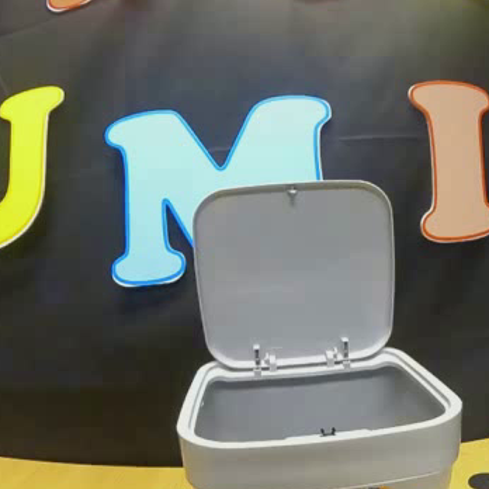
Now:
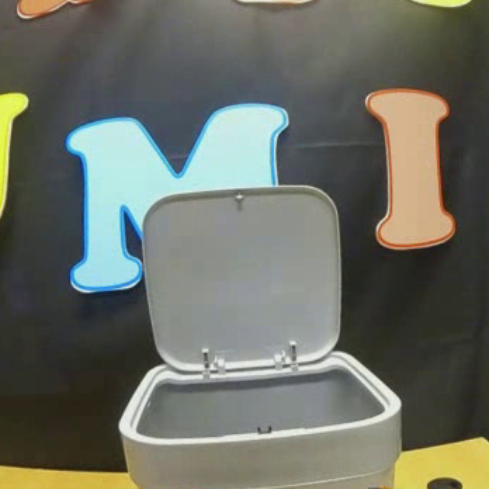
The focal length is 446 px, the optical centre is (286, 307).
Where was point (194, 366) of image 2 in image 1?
[245, 363]
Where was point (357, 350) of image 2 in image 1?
[407, 346]
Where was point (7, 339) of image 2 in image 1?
[47, 334]
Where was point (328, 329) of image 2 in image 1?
[380, 325]
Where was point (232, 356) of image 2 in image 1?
[283, 352]
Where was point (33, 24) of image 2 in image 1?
[64, 17]
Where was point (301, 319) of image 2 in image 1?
[353, 315]
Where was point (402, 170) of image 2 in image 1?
[446, 163]
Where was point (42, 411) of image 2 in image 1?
[82, 406]
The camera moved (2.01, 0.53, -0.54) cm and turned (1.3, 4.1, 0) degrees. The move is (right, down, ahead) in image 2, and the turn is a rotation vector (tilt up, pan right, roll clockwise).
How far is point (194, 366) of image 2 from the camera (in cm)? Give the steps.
In image 1: (245, 363)
Lens distortion: too large to triangulate
Depth by eye ≈ 44.9 cm
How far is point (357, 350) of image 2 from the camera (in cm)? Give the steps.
In image 1: (407, 346)
Lens distortion: too large to triangulate
Depth by eye ≈ 72.4 cm
